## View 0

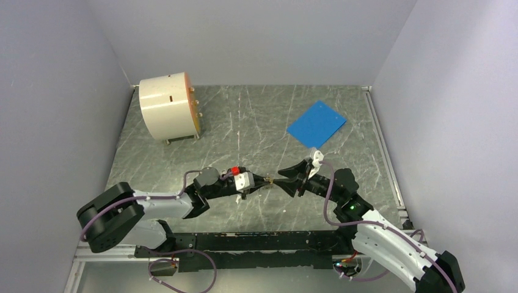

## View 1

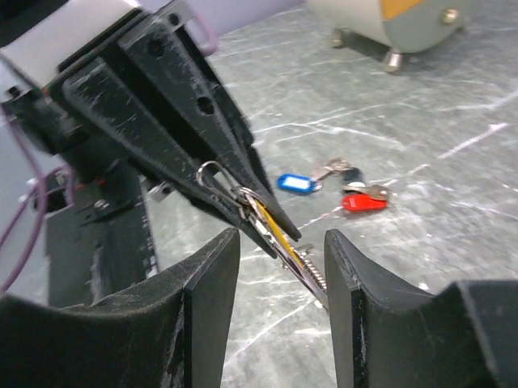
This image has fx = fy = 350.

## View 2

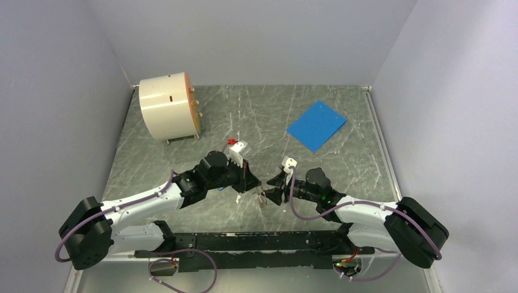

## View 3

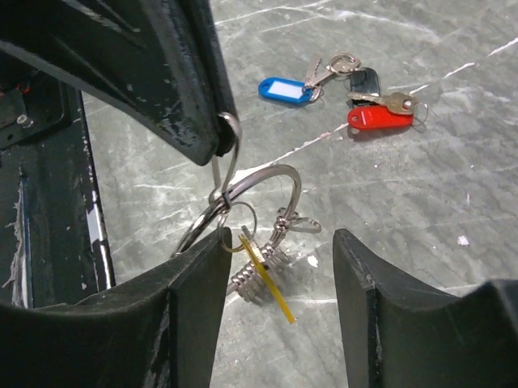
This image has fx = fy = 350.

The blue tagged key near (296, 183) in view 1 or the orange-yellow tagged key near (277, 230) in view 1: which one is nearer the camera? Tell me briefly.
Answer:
Looks like the orange-yellow tagged key.
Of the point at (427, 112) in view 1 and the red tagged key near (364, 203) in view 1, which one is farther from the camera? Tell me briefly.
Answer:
The point at (427, 112) in view 1, by depth.
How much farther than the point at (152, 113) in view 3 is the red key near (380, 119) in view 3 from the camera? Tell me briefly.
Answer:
by 14.3 centimeters
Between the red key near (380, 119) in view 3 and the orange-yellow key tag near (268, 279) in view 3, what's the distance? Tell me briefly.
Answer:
I'd say 14.0 centimeters.
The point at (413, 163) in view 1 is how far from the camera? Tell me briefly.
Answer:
Estimated at 38.4 centimeters.
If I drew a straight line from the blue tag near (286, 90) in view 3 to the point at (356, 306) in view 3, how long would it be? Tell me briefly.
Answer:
Roughly 23.3 centimeters in a straight line.
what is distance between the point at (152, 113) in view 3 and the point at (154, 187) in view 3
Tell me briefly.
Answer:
I'd say 19.1 centimeters.
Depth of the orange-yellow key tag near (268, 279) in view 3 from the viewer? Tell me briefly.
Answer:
22.9 centimeters.
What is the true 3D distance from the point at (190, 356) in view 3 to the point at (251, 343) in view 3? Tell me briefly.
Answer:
About 13.4 centimeters apart.
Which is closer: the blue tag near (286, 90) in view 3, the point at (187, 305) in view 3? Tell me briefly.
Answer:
The point at (187, 305) in view 3 is closer to the camera.
